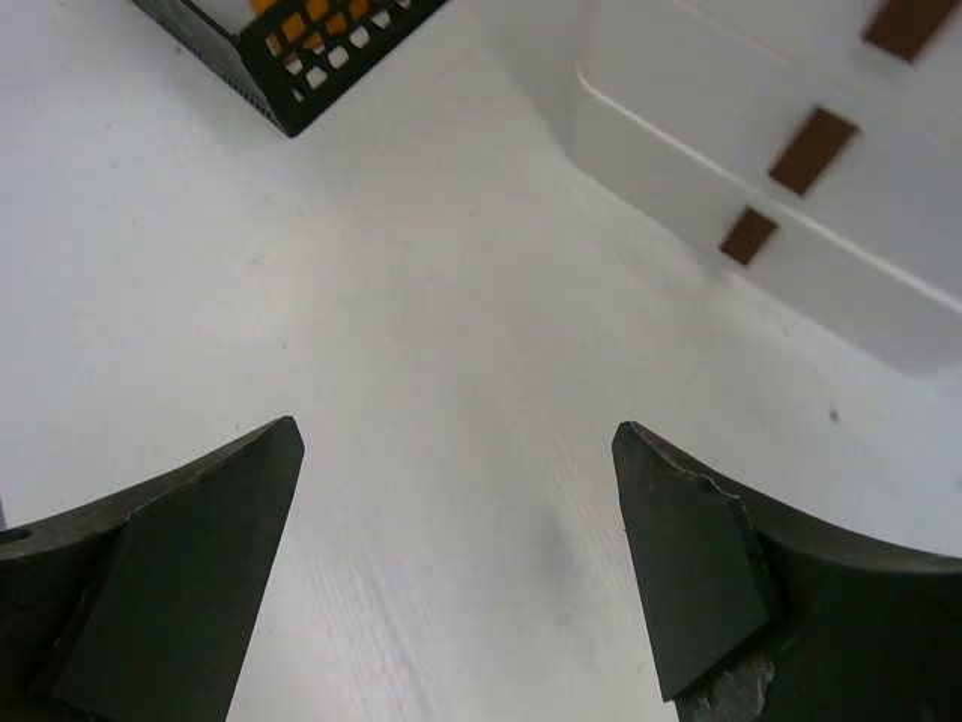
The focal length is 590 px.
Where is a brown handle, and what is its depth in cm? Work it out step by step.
Pixel: (822, 136)
Opposite edges: (785, 185), (839, 115)
Apparent size = sqrt((839 - 785)**2 + (185 - 115)**2) = 88 px
Physical size ~ 3.6 cm
Distance = focal length * physical size / apparent size = 590 * 3.6 / 88 = 24.1 cm
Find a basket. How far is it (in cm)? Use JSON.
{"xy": [295, 59], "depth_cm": 39.2}
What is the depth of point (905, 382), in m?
0.340
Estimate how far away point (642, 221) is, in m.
0.382
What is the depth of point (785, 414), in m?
0.342
